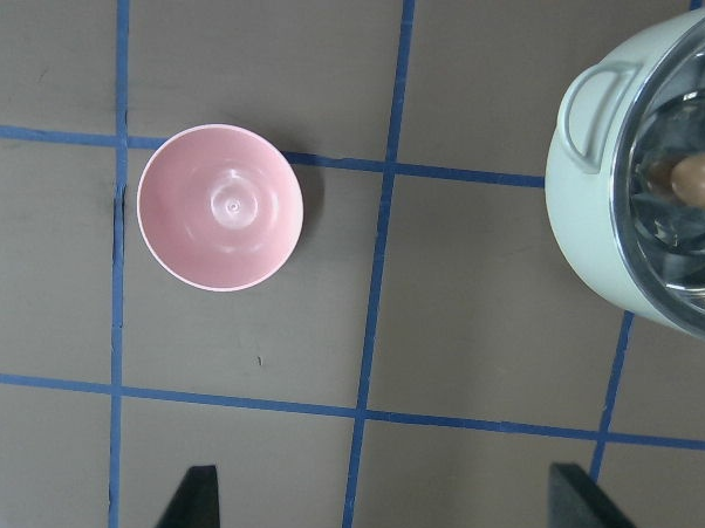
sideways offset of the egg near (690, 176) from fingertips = Right 26.3 cm
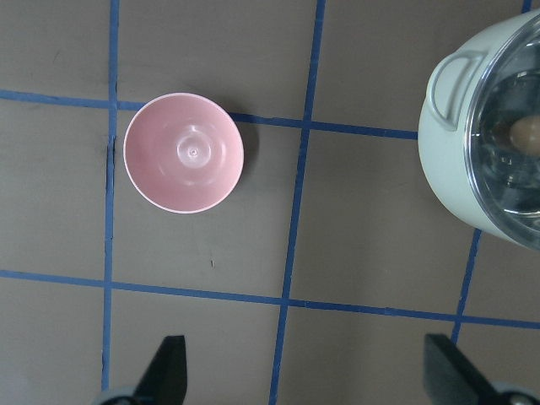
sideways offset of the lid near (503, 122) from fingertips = Right 24.4 cm
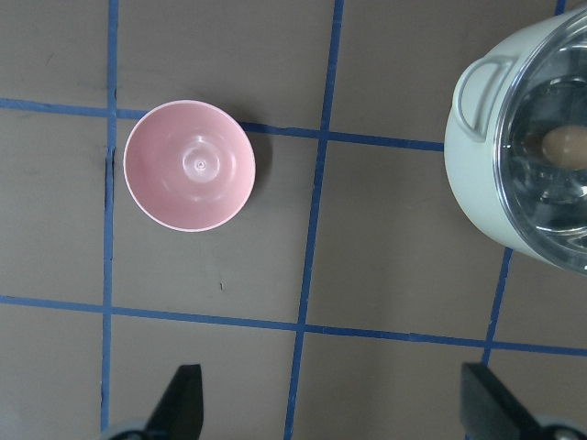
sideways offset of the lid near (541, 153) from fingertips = Right 24.2 cm
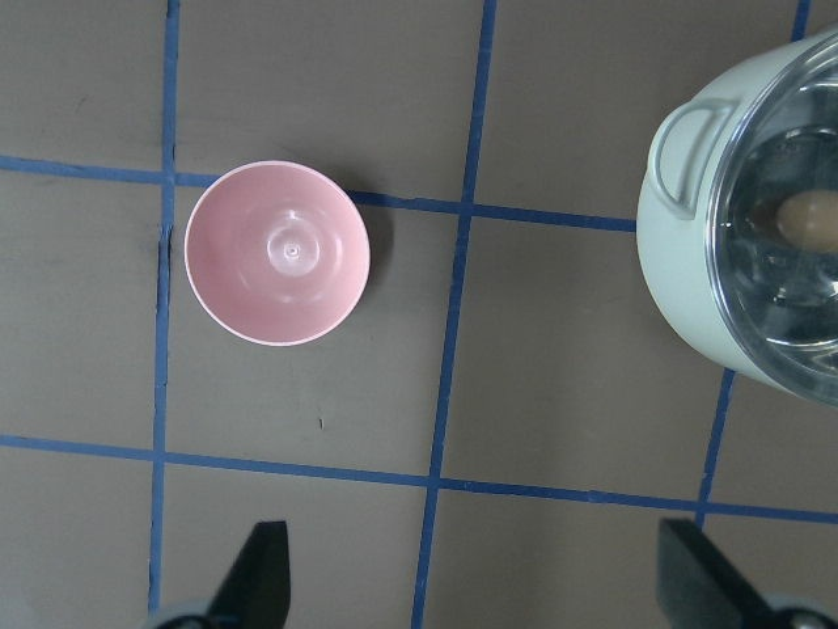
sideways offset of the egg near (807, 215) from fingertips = Right 25.9 cm
